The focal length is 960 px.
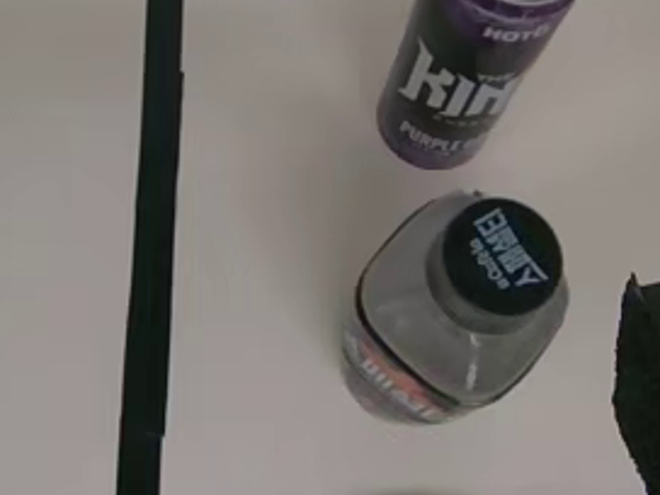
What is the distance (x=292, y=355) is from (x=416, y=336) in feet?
0.436

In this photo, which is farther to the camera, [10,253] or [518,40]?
[10,253]

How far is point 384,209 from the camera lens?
1.524 feet

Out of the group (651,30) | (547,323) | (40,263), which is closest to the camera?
(547,323)

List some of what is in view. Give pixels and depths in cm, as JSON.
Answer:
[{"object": "black cap", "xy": [503, 258], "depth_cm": 28.9}]

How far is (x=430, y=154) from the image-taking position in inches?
17.89

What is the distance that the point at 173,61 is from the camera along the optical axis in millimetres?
477

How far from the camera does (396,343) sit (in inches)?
12.71

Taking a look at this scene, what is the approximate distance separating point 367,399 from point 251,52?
0.612 ft

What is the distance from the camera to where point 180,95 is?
472 millimetres

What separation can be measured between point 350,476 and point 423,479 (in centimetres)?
3.3

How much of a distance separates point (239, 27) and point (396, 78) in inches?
4.07

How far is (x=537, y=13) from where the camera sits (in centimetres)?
33.8

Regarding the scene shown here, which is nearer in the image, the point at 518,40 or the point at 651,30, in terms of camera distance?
the point at 518,40

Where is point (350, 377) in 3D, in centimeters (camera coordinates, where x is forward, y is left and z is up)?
(40.7, -0.9, -5.5)

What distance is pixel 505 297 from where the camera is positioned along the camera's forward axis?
0.285 meters

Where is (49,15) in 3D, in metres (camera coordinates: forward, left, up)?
(0.477, 0.139, 0.115)

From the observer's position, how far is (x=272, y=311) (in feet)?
1.456
